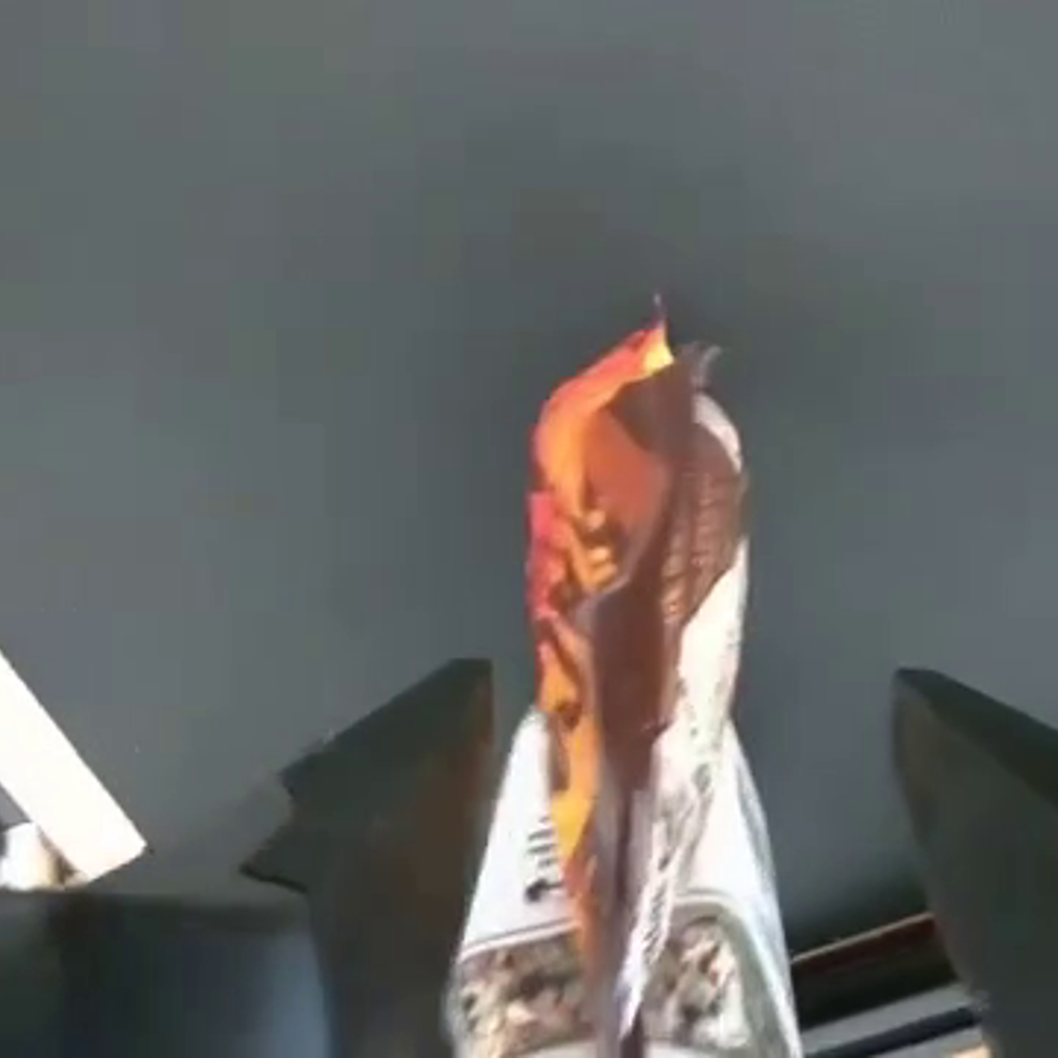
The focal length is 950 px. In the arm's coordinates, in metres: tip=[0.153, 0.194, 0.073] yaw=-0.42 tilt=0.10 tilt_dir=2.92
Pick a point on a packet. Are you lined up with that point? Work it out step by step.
Packet: pixel (615, 783)
Going straight down, the gripper lands at: (701, 695)
Gap right in the picture: about -0.009 m
Gap up in the picture: about -0.002 m
Picture right, in the arm's axes = (cos(yaw), sin(yaw)) = (cos(-0.42), sin(-0.42)) = (0.913, -0.408)
Picture up, in the arm's axes = (-sin(yaw), cos(yaw)) = (0.408, 0.913)
Move = gap right * picture right + gap up * picture up = -0.009 * (0.913, -0.408) + (-0.002) * (0.408, 0.913) = (-0.009, 0.002) m
Target = tip + move = (0.153, 0.194) + (-0.009, 0.002) = (0.144, 0.196) m
Distance to move = sqrt((-0.009)^2 + 0.002^2) = 0.009 m
Lined up (within 0.02 m)? 0.009 < 0.02, so yes
